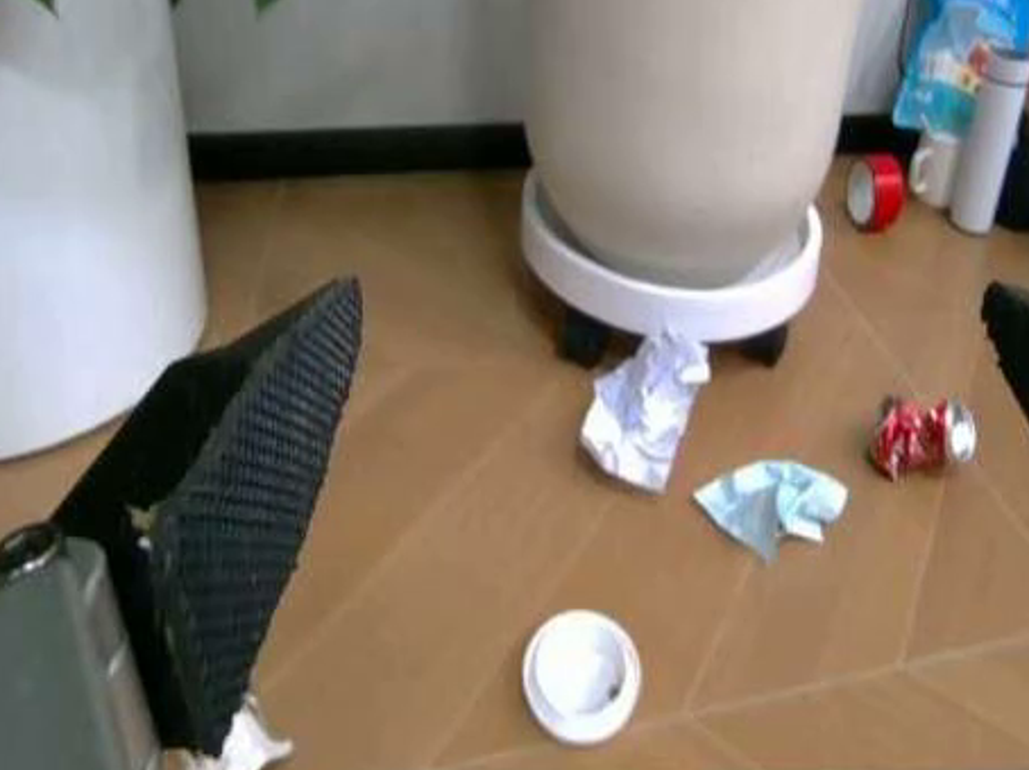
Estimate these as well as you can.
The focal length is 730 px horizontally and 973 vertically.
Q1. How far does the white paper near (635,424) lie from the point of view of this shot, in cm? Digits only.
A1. 75.6

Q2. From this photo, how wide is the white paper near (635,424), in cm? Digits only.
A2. 10.2

